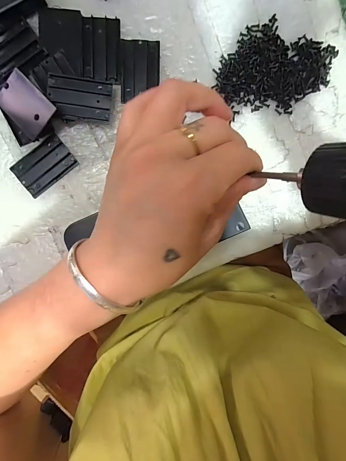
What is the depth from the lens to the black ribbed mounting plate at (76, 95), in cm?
23.5
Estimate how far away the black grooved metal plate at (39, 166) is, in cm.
24.9
